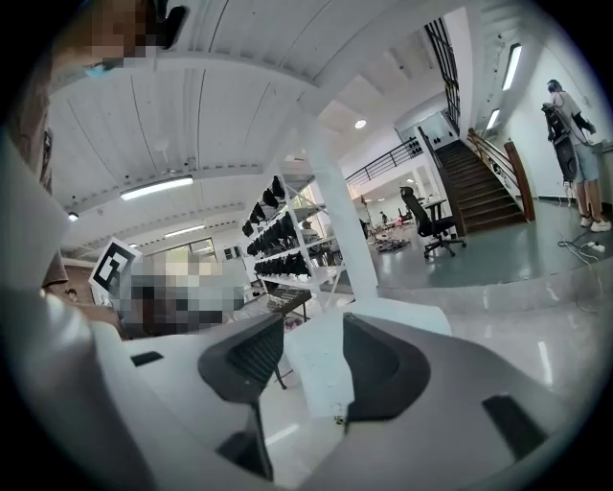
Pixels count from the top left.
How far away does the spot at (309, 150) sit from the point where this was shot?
The depth is 1.57 m.
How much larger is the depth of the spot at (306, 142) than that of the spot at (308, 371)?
Approximately 1.20 m.
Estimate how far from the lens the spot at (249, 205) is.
It's about 4.04 m away.
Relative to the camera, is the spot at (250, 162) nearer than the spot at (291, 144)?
No.
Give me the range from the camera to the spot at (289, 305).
I'd estimate 1.04 m.
